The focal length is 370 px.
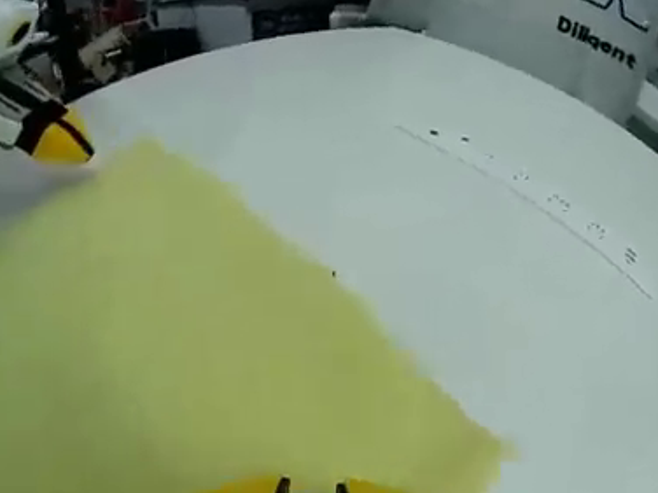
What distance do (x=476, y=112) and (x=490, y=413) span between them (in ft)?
1.292

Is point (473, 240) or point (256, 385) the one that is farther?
point (473, 240)

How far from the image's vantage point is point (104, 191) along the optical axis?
0.856 ft

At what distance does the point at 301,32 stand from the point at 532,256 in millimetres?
2182

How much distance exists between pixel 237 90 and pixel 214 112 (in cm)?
7.4

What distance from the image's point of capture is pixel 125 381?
14.8 centimetres

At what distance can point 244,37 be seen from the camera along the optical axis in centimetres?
181.1

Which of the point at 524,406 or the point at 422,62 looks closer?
the point at 524,406

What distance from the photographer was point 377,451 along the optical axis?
134 mm

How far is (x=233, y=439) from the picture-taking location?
0.441ft

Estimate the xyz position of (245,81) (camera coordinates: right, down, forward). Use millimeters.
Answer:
(-104, -226, 452)

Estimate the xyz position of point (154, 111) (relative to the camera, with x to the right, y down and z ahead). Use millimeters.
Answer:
(-199, -170, 385)

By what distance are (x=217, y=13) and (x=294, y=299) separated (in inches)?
87.98

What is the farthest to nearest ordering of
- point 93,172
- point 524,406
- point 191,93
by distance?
1. point 191,93
2. point 93,172
3. point 524,406

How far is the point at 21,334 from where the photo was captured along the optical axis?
16.1 cm

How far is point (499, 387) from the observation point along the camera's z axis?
161 mm

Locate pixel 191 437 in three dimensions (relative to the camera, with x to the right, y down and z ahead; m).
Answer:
(-0.058, 0.080, 0.133)

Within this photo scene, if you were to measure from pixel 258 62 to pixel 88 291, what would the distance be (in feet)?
1.550

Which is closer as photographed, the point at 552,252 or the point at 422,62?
the point at 552,252

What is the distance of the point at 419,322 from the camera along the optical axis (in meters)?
0.186

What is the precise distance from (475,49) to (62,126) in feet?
3.135

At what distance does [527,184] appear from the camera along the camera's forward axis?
0.310 metres

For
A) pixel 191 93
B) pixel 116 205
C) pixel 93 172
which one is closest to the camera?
pixel 116 205
